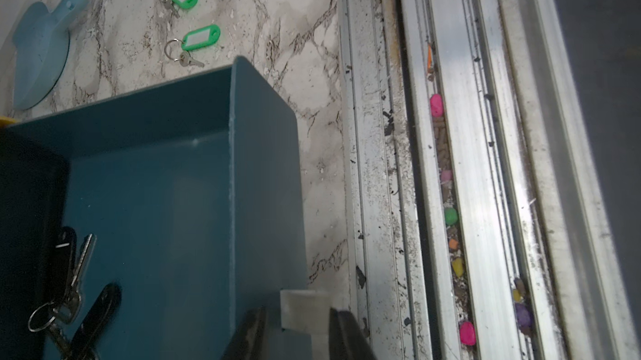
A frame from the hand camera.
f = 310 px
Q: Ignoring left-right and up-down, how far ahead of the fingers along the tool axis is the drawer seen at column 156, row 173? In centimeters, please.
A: To be level with the drawer seen at column 156, row 173, the gripper must still advance 11.3 cm.
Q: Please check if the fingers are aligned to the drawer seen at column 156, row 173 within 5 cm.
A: no
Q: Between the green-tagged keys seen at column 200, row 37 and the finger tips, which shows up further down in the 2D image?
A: The finger tips are further down in the 2D image.
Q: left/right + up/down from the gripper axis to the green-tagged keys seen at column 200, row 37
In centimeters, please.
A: In the gripper frame, pointing the fingers straight at the green-tagged keys seen at column 200, row 37 calls for a shift of 9.6 cm to the left and 4.1 cm up.
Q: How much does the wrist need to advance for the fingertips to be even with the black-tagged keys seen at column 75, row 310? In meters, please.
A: The approach-axis offset between the TCP and the black-tagged keys seen at column 75, row 310 is 0.072 m.
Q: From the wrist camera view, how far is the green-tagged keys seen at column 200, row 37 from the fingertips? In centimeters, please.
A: Right now, the green-tagged keys seen at column 200, row 37 is 28.4 cm from the gripper tips.
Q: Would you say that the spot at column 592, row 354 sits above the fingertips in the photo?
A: No.
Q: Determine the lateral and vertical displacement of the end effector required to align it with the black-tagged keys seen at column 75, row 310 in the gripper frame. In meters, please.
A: To center the black-tagged keys seen at column 75, row 310 on the tool axis, the gripper moves 0.143 m to the left and 0.091 m down.
